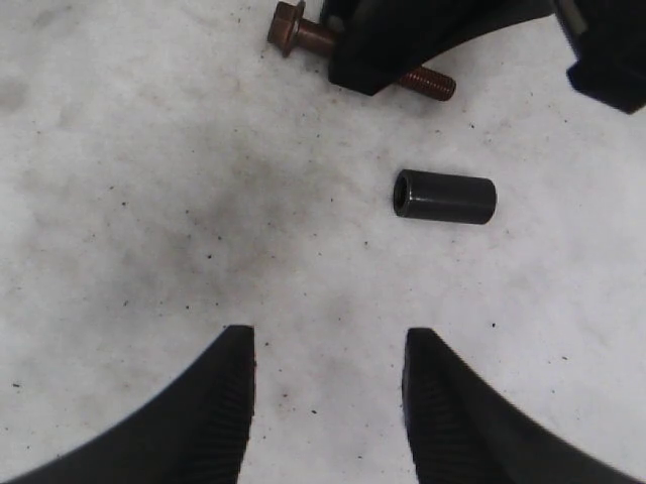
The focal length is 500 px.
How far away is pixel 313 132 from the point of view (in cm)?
18.5

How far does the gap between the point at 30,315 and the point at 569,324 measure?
19.2cm

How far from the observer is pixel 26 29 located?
170mm

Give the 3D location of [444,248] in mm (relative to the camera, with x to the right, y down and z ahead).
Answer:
(46, 11, 190)

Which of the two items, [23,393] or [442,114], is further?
[442,114]

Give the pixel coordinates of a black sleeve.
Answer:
[445,198]

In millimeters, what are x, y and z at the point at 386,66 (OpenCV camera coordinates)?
(21, -52, 169)

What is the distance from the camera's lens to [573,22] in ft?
0.312

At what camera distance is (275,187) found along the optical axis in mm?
180

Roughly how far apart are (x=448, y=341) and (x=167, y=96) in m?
0.135

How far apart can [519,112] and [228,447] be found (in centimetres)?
17.1

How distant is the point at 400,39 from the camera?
15.7 cm

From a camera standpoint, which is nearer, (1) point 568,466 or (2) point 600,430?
(1) point 568,466

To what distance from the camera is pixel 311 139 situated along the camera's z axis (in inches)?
7.28

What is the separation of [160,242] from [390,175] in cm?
8.6

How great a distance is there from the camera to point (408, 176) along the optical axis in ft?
0.580

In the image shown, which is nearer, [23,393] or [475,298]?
[23,393]

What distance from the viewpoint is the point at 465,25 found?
15.1 cm
